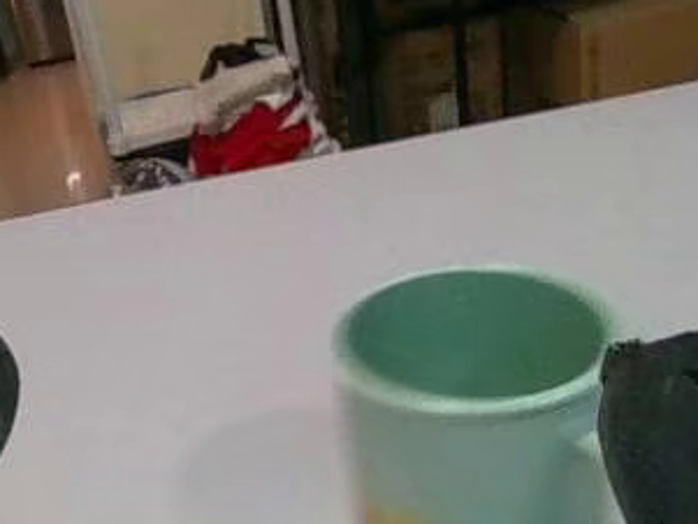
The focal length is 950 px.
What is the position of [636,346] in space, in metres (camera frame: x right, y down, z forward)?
(0.029, 0.009, 0.101)

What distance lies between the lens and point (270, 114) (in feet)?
5.638

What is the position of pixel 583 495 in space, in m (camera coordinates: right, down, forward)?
(0.064, 0.064, 0.269)

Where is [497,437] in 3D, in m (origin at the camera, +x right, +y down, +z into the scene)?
(0.039, 0.047, 0.261)

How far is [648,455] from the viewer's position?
0.313ft

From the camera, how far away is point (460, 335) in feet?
1.069

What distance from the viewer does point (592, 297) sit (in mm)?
294

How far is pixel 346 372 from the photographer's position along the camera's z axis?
0.920 ft

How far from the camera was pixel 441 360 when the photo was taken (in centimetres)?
32.8

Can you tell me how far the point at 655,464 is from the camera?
0.094m

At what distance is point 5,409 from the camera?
0.098 meters

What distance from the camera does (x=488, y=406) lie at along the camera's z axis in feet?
0.842
